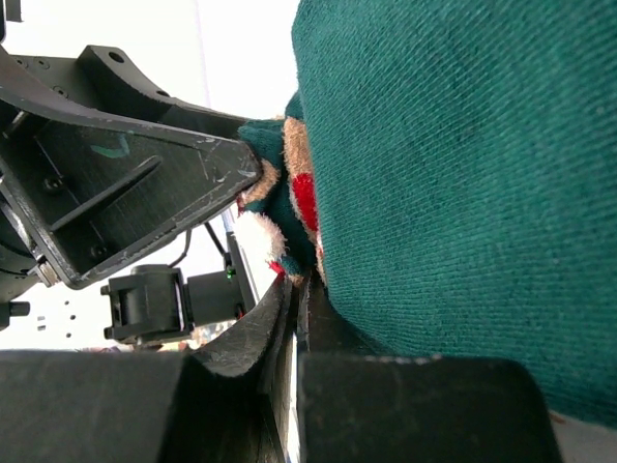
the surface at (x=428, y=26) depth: 6.7 centimeters
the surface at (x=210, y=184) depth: 13.6 centimeters
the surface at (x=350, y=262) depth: 10.2 centimeters
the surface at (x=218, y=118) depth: 17.5 centimeters
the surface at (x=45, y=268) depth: 15.5 centimeters
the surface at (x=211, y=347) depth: 8.0 centimeters
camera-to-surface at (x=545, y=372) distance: 6.1 centimeters
